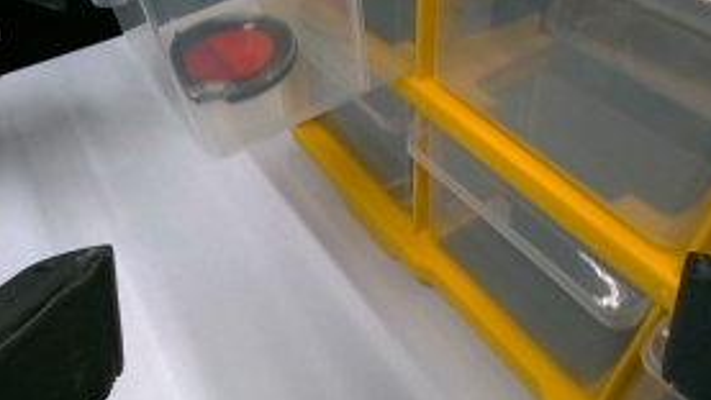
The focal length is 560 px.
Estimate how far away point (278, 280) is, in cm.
31.8
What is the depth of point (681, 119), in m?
0.14
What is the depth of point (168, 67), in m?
0.18
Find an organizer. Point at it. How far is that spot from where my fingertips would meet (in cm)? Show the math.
Where the fingertips would meet: at (379, 255), depth: about 11.2 cm
Organizer: at (573, 280), depth: about 18.7 cm
Ahead = object depth - fingertip depth = 18.7 - 11.2 = 7.5 cm
Right of the fingertips: about 7.1 cm
Down from the fingertips: about 1.3 cm
Total distance = sqrt(ahead^2 + right^2 + down^2) = sqrt(7.5^2 + 7.1^2 + 1.3^2) = 10.4 cm
